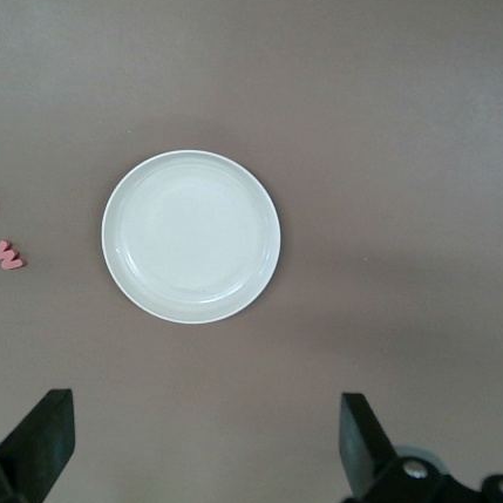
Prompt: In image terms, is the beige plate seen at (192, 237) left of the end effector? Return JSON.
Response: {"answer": true}

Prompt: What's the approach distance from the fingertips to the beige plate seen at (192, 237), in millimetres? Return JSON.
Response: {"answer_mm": 366}

